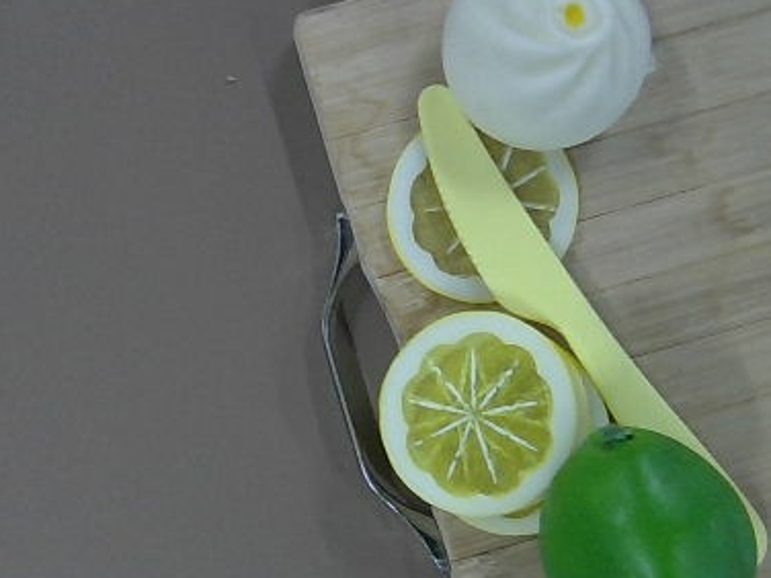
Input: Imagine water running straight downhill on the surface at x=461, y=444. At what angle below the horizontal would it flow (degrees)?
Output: 1 deg.
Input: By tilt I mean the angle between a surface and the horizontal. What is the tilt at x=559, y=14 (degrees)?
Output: 9 deg.
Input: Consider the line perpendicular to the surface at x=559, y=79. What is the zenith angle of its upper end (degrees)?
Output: 30 deg.
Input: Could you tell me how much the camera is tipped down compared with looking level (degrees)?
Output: 85 deg.
